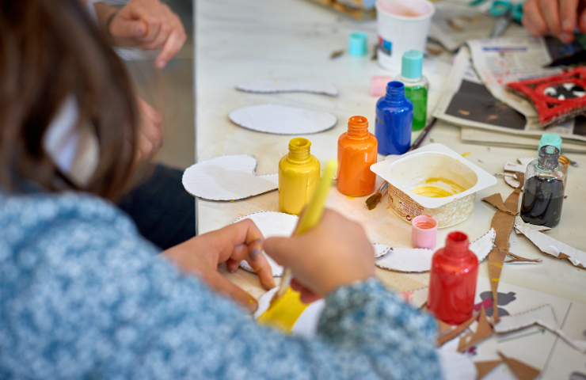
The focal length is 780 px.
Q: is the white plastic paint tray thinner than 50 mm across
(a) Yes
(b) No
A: b
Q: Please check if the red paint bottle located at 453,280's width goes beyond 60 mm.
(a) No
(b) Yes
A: a
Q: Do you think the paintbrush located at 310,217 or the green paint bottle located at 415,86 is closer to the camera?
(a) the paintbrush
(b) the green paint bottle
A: a
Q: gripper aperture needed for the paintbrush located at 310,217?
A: 13 mm
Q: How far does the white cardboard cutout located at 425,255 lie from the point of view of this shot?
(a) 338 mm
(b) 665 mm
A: b
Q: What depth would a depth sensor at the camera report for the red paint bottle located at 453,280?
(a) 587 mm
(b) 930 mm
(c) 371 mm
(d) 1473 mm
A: a
